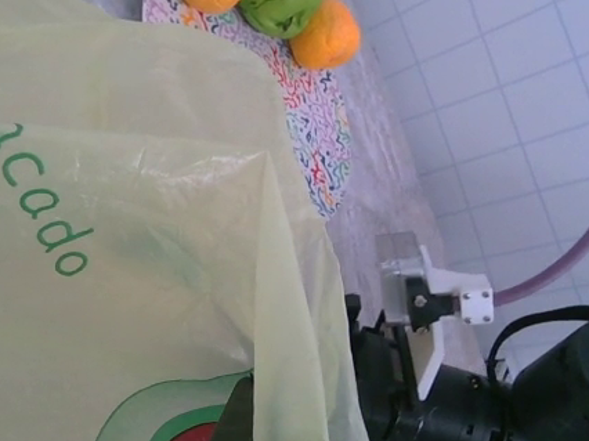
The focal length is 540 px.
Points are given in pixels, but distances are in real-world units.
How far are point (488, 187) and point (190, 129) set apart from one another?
0.58 metres

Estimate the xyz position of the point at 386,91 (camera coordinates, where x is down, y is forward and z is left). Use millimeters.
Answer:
(-161, 687, -114)

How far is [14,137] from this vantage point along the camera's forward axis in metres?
0.19

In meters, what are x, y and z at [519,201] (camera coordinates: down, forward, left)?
(-0.025, 0.715, -0.287)

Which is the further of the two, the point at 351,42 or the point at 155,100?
the point at 351,42

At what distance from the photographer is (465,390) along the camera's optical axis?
30.8 centimetres

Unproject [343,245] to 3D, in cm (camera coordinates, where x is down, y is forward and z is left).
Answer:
(2.3, 51.1, -4.5)

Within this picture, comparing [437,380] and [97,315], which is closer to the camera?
[97,315]

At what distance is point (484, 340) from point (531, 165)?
0.835 feet

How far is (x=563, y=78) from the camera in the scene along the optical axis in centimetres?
65.7

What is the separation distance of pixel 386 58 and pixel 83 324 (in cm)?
64.4

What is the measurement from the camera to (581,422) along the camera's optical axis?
262 millimetres

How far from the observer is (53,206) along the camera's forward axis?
195 mm

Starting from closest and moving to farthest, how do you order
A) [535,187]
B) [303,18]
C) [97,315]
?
[97,315] → [303,18] → [535,187]

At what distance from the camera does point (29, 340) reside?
19.3 cm

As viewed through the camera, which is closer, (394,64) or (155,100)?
(155,100)

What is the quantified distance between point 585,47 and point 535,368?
0.49 meters

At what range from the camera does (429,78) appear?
2.393 ft

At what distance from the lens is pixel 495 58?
68.6 cm

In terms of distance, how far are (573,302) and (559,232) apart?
9.4 cm

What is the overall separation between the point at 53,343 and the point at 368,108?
0.50 meters

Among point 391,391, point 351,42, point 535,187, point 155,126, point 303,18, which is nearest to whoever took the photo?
point 155,126

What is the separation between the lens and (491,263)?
0.75 meters
